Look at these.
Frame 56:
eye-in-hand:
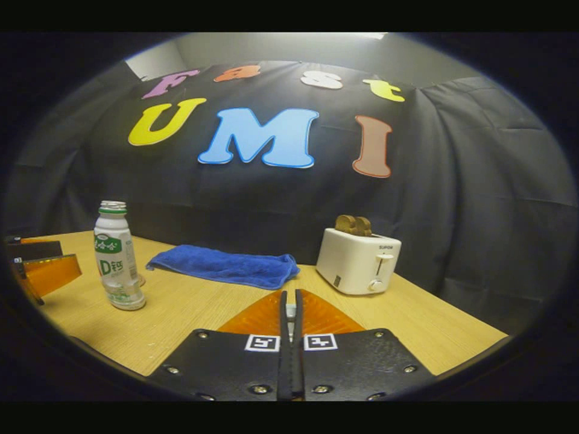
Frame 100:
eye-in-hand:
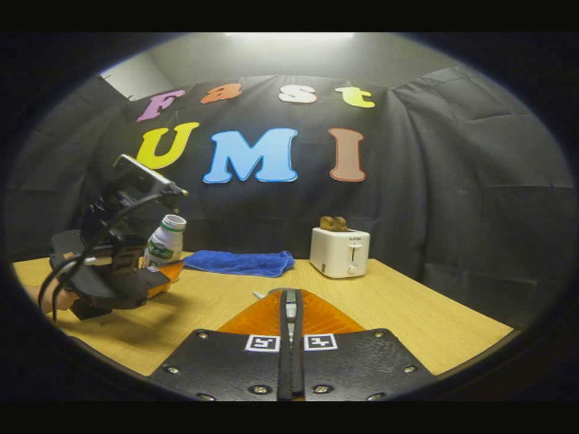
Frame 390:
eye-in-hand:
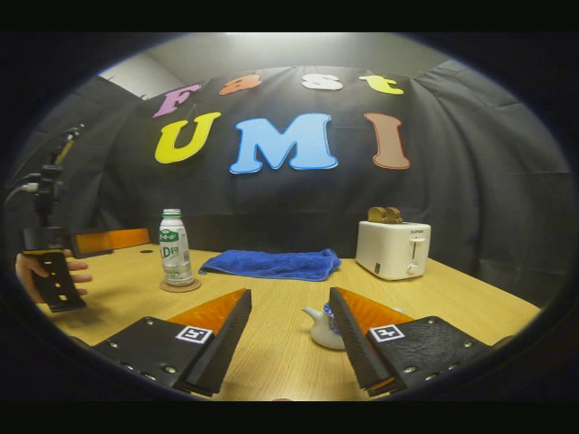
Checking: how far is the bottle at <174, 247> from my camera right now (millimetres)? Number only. 309
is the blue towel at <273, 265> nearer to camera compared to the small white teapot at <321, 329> No
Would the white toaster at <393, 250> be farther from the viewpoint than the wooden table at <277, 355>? Yes
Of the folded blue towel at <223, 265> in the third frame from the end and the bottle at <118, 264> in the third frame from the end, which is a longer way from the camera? folded blue towel
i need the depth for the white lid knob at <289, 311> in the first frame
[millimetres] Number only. 104
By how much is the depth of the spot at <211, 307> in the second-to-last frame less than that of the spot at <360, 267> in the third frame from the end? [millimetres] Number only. 54
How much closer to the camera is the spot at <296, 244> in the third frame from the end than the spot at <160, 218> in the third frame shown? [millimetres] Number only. 93
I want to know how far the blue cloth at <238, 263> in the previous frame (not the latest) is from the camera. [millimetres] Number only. 529
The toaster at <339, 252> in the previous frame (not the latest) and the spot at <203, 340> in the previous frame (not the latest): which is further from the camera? toaster at <339, 252> in the previous frame (not the latest)
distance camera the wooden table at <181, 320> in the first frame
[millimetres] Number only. 191
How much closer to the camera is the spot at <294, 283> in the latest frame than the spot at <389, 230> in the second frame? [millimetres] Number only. 277
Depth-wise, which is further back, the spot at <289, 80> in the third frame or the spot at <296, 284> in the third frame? spot at <289, 80> in the third frame
